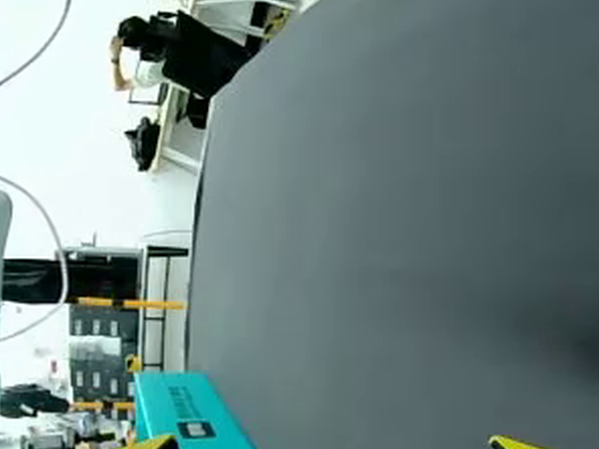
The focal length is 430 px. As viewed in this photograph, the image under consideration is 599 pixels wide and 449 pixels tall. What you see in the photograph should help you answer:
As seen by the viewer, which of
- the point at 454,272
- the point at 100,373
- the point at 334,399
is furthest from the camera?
the point at 100,373

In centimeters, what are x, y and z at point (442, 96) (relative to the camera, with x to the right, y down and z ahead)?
(11.4, -10.9, 32.8)

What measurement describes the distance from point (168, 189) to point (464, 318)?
3.143 metres

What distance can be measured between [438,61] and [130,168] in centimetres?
309.1

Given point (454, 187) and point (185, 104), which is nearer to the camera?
point (454, 187)

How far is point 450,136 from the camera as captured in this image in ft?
1.033

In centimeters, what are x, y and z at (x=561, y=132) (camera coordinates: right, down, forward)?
(15.8, -6.2, 22.4)

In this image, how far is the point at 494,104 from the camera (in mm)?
276

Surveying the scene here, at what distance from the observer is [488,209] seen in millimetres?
271

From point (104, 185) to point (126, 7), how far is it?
1.510 meters

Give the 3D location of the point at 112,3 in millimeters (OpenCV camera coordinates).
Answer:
(-1563, -1882, 2974)

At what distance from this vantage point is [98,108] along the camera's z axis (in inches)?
116.86

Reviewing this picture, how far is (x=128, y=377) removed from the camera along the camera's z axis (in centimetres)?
279.6

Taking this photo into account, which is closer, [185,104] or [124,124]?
[185,104]

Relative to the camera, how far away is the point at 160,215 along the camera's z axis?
10.421 feet

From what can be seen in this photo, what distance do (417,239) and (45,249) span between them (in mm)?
3228

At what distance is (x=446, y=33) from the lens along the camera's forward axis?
33.1cm

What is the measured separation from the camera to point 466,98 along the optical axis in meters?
0.302

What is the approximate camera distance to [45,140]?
2.819m

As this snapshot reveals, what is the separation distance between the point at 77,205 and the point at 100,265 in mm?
691

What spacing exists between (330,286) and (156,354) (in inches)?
127.67

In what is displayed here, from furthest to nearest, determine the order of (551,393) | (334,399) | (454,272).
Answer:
(334,399)
(454,272)
(551,393)

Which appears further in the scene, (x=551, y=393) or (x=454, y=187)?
(x=454, y=187)
